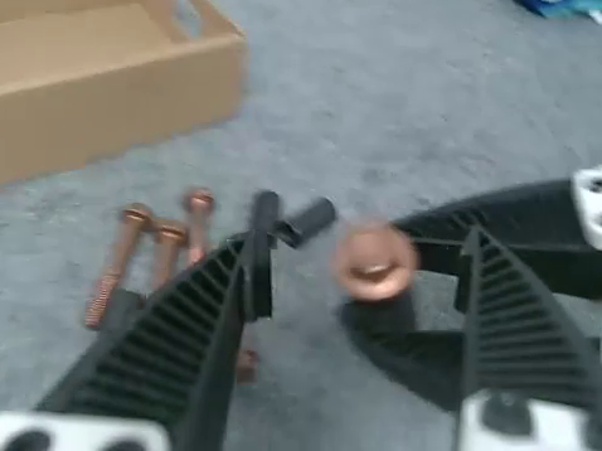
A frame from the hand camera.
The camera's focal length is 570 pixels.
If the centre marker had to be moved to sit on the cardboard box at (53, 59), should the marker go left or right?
Left
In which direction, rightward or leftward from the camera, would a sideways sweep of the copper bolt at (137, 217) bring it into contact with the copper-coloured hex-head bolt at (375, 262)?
Rightward
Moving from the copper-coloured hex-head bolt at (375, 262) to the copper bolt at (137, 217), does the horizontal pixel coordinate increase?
No
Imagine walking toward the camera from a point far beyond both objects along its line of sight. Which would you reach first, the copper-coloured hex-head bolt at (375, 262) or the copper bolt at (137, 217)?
The copper bolt
